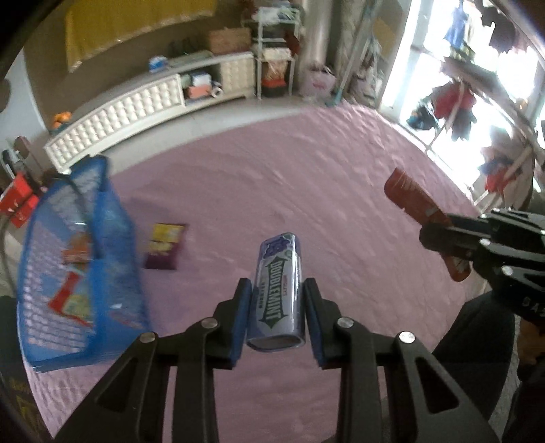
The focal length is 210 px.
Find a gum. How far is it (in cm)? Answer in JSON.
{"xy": [278, 293], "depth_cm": 10.1}
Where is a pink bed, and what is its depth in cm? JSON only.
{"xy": [307, 191], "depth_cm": 32.4}
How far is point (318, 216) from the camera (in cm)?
29.9
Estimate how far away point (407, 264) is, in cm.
26.1
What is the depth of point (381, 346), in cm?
6.3
